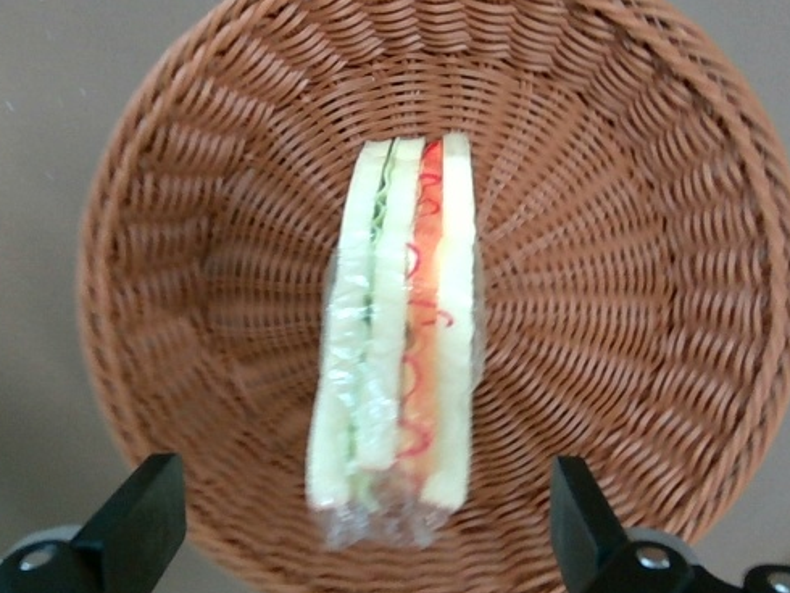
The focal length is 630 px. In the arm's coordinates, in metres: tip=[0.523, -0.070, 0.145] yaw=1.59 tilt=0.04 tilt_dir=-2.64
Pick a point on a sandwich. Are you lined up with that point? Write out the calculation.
Sandwich: pixel (399, 335)
Spot straight below the gripper: (379, 426)
Offset right in the image ≈ 0.005 m
Offset up in the image ≈ 0.023 m
Image right, in the arm's axes = (cos(yaw), sin(yaw)) = (cos(1.59), sin(1.59)) = (-0.019, 1.000)
Image up, in the arm's axes = (-sin(yaw), cos(yaw)) = (-1.000, -0.019)
Move = offset right * image right + offset up * image up = 0.005 * (-0.019, 1.000) + 0.023 * (-1.000, -0.019) = (-0.023, 0.005) m
Target = tip + move = (0.523, -0.070) + (-0.023, 0.005) = (0.500, -0.065) m
Distance to move = sqrt((-0.023)^2 + 0.005^2) = 0.024 m
Lined up (within 0.02 m)? 0.024 >= 0.02, so no
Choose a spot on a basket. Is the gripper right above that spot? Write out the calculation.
Basket: pixel (706, 192)
Spot straight below the gripper: (379, 426)
Offset right in the image ≈ 0.130 m
Offset up in the image ≈ 0.069 m
Image right, in the arm's axes = (cos(yaw), sin(yaw)) = (cos(1.59), sin(1.59)) = (-0.019, 1.000)
Image up, in the arm's axes = (-sin(yaw), cos(yaw)) = (-1.000, -0.019)
Move = offset right * image right + offset up * image up = 0.130 * (-0.019, 1.000) + 0.069 * (-1.000, -0.019) = (-0.071, 0.129) m
Target = tip + move = (0.523, -0.070) + (-0.071, 0.129) = (0.452, 0.059) m
Distance to move = sqrt((-0.071)^2 + 0.129^2) = 0.147 m
Lined up (within 0.02 m)? 0.147 >= 0.02, so no
